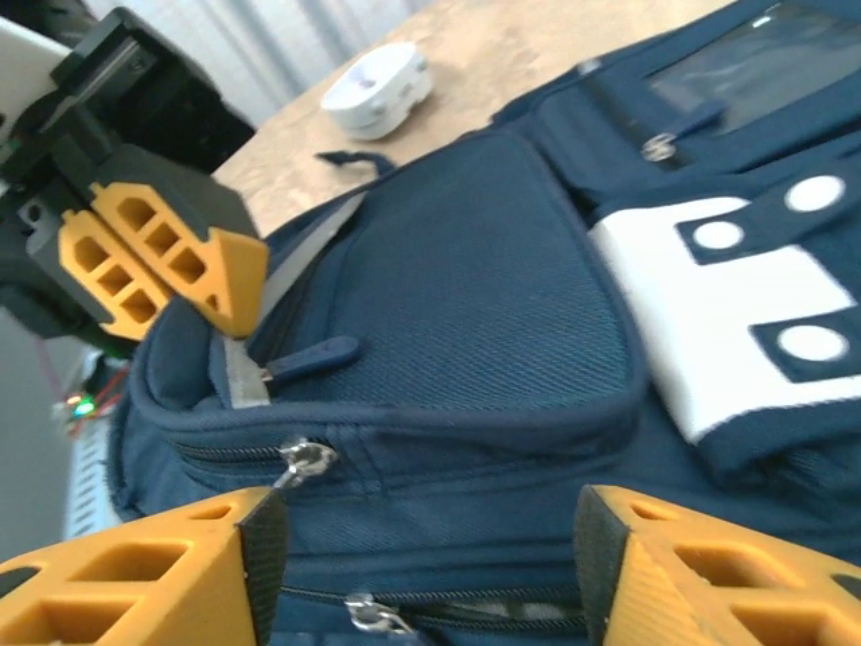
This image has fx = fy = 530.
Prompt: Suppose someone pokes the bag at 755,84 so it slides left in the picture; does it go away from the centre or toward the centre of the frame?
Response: toward the centre

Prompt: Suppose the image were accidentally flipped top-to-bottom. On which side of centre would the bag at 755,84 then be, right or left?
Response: right

